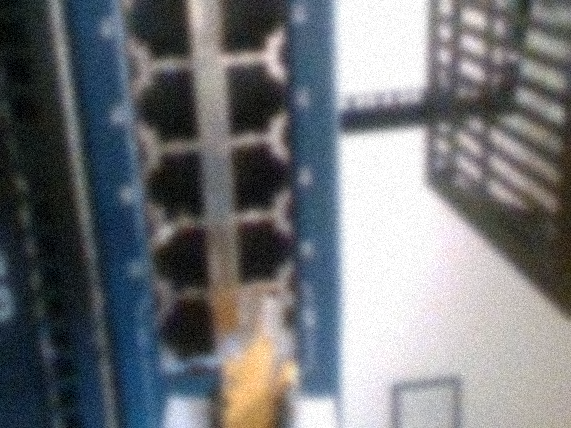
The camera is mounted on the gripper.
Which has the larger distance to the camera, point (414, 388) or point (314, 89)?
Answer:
point (414, 388)
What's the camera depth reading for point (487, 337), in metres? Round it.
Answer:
3.2
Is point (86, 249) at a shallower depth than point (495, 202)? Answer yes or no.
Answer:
yes
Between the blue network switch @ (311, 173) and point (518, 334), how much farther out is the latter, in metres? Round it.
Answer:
3.1
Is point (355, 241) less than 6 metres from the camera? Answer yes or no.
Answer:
yes
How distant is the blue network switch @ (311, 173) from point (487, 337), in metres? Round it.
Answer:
3.2
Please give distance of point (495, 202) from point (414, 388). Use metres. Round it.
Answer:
3.0
